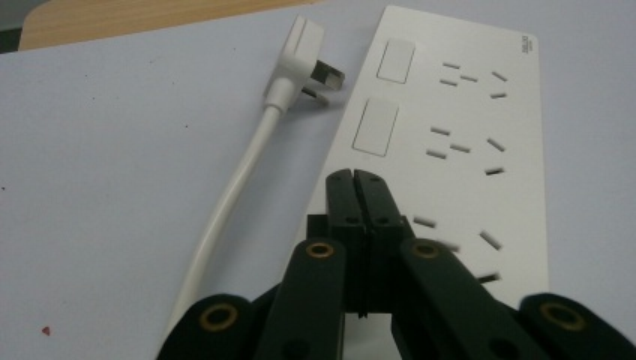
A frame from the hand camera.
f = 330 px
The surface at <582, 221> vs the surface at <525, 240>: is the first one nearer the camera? No.
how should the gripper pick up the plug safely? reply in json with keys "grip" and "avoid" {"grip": "hold the plug by its plastic body", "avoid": "touching the metal prongs or pulling on the cord"}
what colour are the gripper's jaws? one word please black
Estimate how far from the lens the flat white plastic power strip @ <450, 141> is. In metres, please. 0.136
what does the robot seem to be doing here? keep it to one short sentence the gripper is hovering over a power strip with its plug lying next to it, maybe about to handle one of them.
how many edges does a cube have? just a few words it has twelve edges
